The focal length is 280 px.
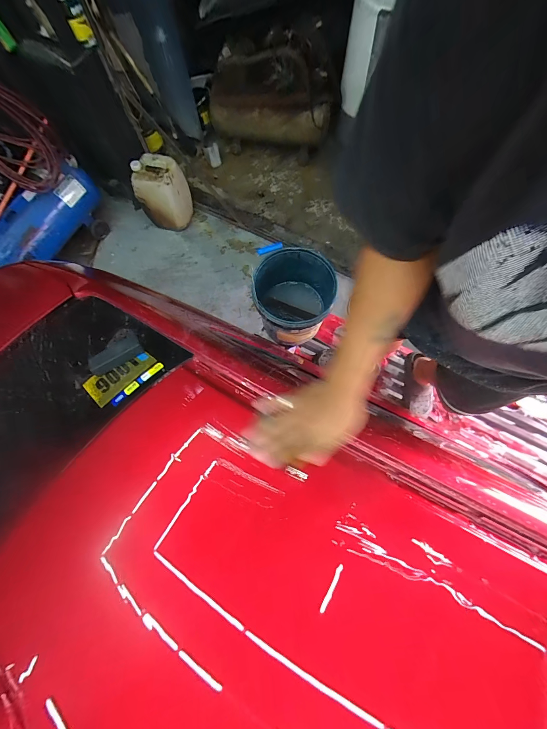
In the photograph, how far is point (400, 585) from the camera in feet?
3.692

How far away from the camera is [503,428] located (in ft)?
3.893

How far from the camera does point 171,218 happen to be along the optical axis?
228.8cm

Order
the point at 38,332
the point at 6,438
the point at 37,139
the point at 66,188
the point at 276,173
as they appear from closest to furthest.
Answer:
1. the point at 6,438
2. the point at 38,332
3. the point at 37,139
4. the point at 66,188
5. the point at 276,173

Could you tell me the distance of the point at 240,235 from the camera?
2300 mm

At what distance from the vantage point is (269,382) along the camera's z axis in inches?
20.50

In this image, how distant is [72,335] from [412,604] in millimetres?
1494

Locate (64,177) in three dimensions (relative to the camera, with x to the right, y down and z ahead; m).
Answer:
(-1.527, -1.367, 2.085)

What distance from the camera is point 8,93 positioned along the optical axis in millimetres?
1645

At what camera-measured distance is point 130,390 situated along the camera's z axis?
558mm

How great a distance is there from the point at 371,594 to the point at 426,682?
0.258 metres

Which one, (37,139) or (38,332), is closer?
(38,332)

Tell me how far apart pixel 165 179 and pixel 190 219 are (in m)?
0.424

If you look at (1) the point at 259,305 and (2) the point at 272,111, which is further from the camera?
(2) the point at 272,111

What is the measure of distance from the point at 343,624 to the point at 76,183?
308.3 cm

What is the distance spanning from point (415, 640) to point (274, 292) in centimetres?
140.3

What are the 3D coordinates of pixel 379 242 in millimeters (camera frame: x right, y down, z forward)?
(120, -138, 322)

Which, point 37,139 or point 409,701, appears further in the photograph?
point 37,139

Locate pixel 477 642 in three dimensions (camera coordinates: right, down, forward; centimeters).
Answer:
(70.1, 95.7, 98.0)

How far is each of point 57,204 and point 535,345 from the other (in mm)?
2850

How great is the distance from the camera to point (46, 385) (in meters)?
0.647

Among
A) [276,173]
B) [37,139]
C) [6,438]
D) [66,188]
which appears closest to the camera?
[6,438]

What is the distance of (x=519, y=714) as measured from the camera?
86.2 centimetres
